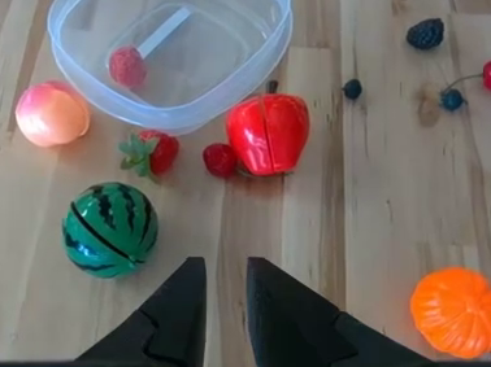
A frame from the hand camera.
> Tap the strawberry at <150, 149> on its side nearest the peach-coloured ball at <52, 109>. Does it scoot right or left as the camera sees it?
Right.
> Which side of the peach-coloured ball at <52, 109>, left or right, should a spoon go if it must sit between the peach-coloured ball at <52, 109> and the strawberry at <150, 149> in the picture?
Right.
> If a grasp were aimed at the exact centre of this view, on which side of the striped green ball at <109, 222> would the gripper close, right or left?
Right.
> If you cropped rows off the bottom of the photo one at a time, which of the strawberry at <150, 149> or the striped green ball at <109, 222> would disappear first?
The striped green ball.
